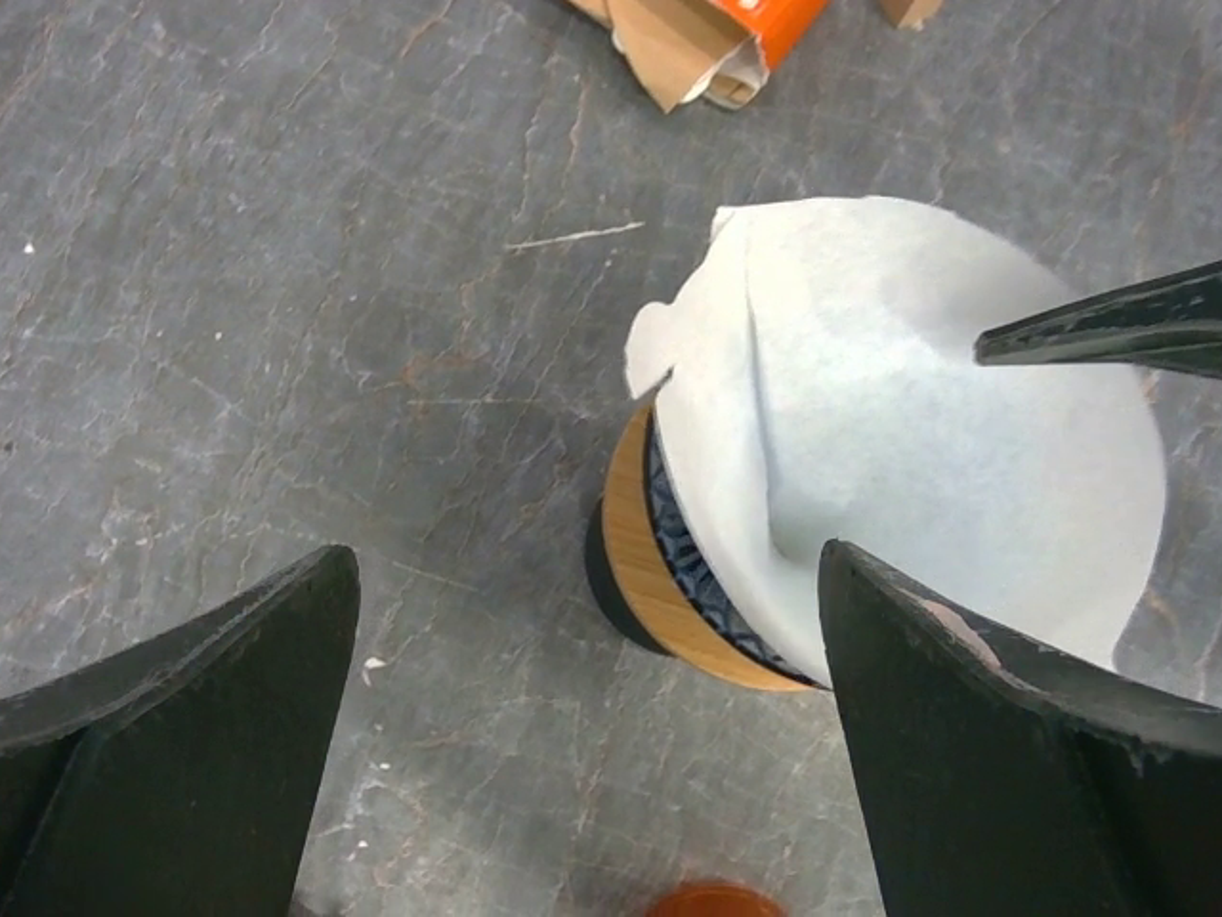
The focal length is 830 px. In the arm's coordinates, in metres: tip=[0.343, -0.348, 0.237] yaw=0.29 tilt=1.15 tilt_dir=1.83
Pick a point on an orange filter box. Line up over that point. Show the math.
Orange filter box: pixel (703, 46)
Where the gripper would land: (552, 636)
Offset right in the image ≈ 0.069 m
Offset up in the image ≈ 0.276 m
Image right, in the arm's axes = (cos(yaw), sin(yaw)) = (cos(0.29), sin(0.29)) = (0.958, 0.286)
Image up, in the arm's axes = (-sin(yaw), cos(yaw)) = (-0.286, 0.958)
Move = offset right * image right + offset up * image up = 0.069 * (0.958, 0.286) + 0.276 * (-0.286, 0.958) = (-0.013, 0.284) m
New position = tip + move = (0.343, -0.348) + (-0.013, 0.284) = (0.330, -0.064) m
Length of the move = sqrt((-0.013)^2 + 0.284^2) = 0.284 m
Lined up before moving (within 0.02 m)? 0.284 >= 0.02, so no
